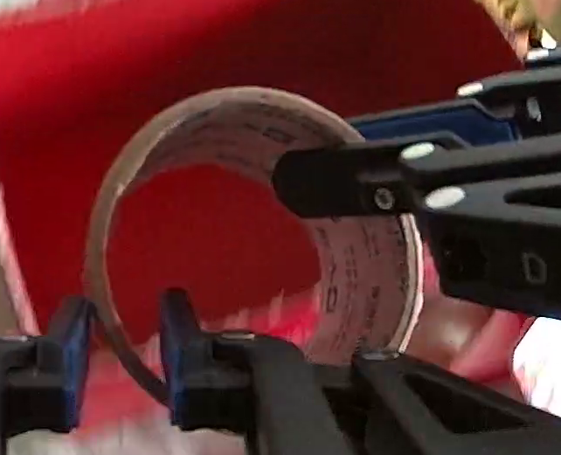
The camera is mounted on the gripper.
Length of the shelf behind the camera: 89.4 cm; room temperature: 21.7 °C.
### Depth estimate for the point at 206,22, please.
About 355 mm

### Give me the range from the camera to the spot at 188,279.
About 381 mm

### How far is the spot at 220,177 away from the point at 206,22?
About 103 mm

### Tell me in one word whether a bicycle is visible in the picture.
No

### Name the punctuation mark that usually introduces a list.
A colon

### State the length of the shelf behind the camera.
89.4 cm

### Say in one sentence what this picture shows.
Black gripper fingers are around a hollow cardboard-like ring, with a bright red surface behind it.

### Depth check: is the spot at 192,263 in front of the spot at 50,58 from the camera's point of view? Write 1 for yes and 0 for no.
0

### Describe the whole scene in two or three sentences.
A brownish ring with printing on its inner wall is held among black gripper fingers, some of which have blue parts. Behind it is a large red surface, with blurry pink and white areas lower down. The view is close up and somewhat blurred.

